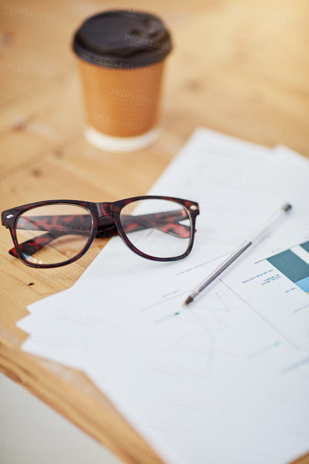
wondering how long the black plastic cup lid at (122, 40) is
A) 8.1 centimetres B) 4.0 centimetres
A
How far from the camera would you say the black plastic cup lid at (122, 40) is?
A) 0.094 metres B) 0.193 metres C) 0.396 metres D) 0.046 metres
C
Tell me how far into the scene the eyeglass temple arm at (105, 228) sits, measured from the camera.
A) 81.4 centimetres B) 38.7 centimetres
B
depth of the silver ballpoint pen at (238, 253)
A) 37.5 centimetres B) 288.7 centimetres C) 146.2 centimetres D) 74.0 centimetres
A
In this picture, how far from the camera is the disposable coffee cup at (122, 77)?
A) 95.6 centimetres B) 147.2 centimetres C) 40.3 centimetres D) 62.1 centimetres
C
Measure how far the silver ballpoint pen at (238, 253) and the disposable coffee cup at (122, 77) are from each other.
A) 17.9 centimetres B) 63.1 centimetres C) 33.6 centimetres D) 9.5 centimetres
A
